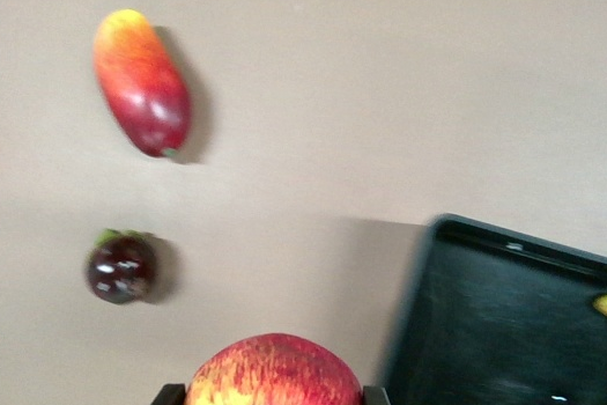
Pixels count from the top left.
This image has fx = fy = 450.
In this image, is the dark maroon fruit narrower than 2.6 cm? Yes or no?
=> No
